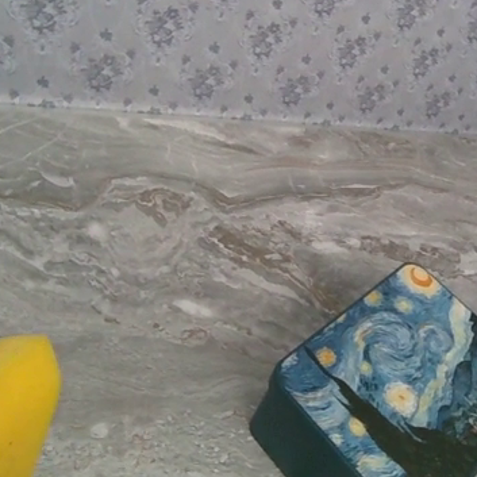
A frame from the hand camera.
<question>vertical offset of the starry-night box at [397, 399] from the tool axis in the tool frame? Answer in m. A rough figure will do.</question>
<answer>Down 0.21 m.</answer>
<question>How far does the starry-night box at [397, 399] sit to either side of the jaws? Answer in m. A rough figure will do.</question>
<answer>Right 0.06 m.</answer>
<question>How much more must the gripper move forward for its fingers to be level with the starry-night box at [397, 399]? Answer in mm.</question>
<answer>173 mm.</answer>
